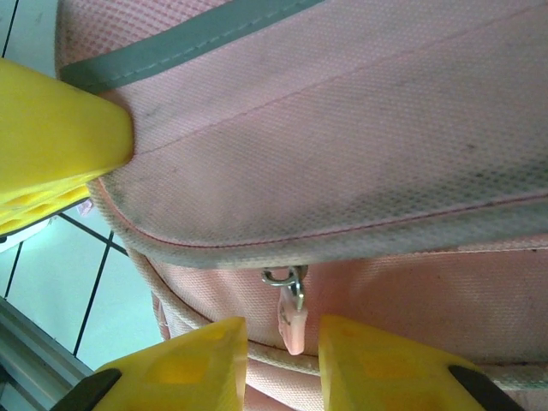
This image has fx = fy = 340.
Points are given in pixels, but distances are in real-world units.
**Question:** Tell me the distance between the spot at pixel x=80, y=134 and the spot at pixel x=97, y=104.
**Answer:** 0.4 in

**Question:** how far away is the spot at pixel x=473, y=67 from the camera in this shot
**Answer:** 2.7 in

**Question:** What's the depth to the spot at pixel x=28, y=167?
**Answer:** 3.0 in

